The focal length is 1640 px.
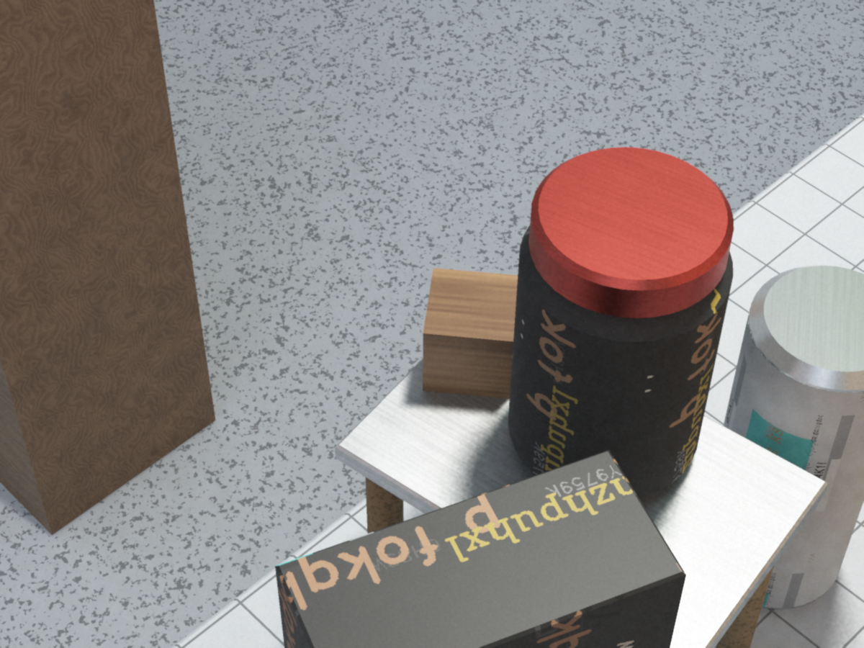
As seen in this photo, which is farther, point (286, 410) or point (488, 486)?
point (286, 410)

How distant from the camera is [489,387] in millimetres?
535

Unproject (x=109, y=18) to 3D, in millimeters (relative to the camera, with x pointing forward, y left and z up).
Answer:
(1216, 239, 226)

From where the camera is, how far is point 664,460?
1.623ft

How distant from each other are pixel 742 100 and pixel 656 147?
0.455 feet

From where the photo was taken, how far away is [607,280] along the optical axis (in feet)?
1.434

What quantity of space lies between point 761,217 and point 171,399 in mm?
905

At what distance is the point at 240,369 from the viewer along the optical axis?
166.9cm

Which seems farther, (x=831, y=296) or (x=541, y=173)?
(x=541, y=173)

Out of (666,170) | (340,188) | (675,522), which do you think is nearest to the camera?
(666,170)

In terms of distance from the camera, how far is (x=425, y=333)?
1.701 ft

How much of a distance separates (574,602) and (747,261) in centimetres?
36.3

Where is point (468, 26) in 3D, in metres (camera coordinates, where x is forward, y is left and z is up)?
(2.040, -0.045, 0.369)

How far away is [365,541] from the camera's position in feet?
1.303

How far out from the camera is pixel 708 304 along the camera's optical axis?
17.89 inches

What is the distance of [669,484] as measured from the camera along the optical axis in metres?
0.508

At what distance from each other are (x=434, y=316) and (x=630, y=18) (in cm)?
159.5

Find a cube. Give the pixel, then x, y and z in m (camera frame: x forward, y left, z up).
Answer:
(469, 333), at (0.519, -0.012, -0.003)
